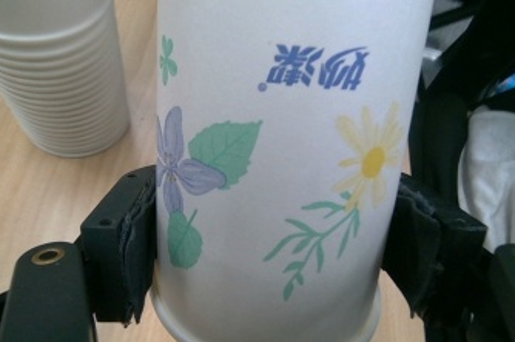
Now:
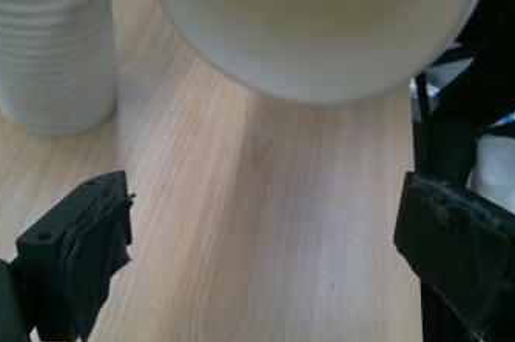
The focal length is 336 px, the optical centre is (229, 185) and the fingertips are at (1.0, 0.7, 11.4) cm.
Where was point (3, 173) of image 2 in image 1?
[42, 196]
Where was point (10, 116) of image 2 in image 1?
[39, 145]
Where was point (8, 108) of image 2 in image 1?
[38, 139]
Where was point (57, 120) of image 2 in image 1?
[80, 145]
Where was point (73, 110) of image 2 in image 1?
[94, 134]
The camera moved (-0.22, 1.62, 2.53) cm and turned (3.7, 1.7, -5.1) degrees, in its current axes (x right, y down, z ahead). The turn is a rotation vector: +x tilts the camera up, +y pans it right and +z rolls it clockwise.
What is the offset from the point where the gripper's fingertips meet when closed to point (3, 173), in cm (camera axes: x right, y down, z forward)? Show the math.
In image 1: (42, 196)
Lens distortion: small
Without the rotation = (42, 196) rotated by (-3.7, -1.7, 5.1) degrees = (27, 201)
Disparity in y = 201 - 173 = 28 px
Pixels from centre = 201 - 185 = 16 px
Depth = (focal length * move down - pixels from centre * move ahead) / disparity = (336 * 1.62 - 16 * 2.53) / 28 = (544.32 - 40.48) / 28 = 503.84 / 28 = 18.0 cm
Right of the camera = (x - centre x) * depth / focal length = (3 - 229) * 18.0 / 336 = -12.1 cm
Down from the camera = (y - centre y) * depth / focal length = (173 - 185) * 18.0 / 336 = -0.6 cm
Offset = (right, down, depth) - fingertips = (-12.1, -0.6, 18.0) - (1.0, 0.7, 11.4) = (-13.1, -1.3, 6.6) cm
Between the fingers? no
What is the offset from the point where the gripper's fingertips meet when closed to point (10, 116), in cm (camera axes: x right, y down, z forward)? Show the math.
In image 1: (39, 145)
Lens distortion: small
Without the rotation = (39, 145) rotated by (-3.7, -1.7, 5.1) degrees = (30, 149)
Disparity in y = 149 - 116 = 33 px
Pixels from centre = 149 - 185 = -36 px
Depth = (focal length * move down - pixels from centre * move ahead) / disparity = (336 * 1.62 - (-36) * 2.53) / 33 = (544.32 - (-91.08)) / 33 = 635.4 / 33 = 19.3 cm
Right of the camera ~ -12.8 cm
Down from the camera ~ -4.0 cm
Offset = (right, down, depth) - fingertips = (-12.8, -4.0, 19.3) - (1.0, 0.7, 11.4) = (-13.8, -4.7, 7.9) cm
Between the fingers? no
